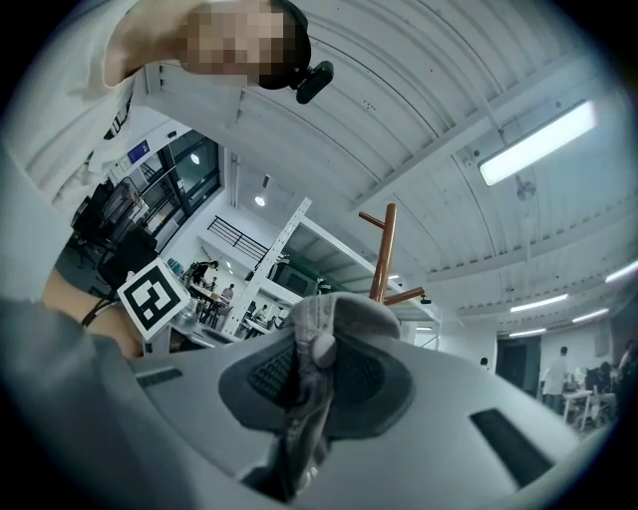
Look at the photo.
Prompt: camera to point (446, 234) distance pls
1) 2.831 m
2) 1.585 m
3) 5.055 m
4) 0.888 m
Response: 2

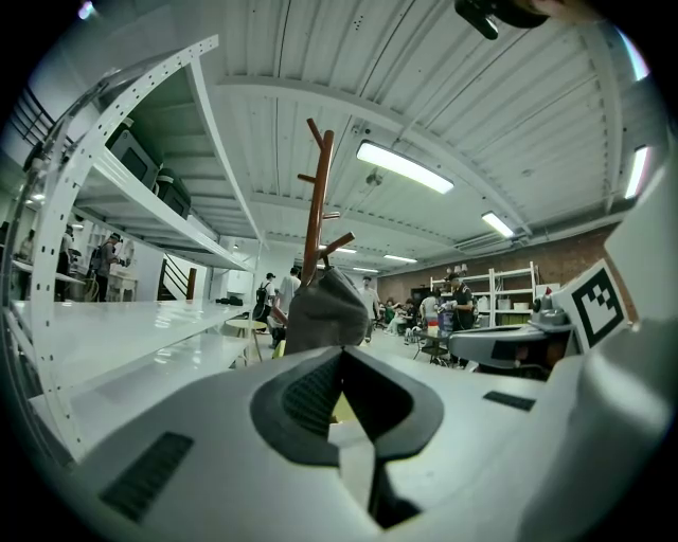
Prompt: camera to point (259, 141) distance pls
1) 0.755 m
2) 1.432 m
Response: 2

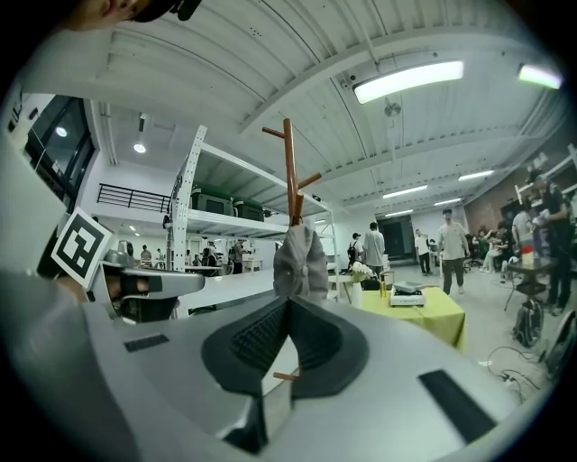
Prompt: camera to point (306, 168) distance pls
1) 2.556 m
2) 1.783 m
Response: 1

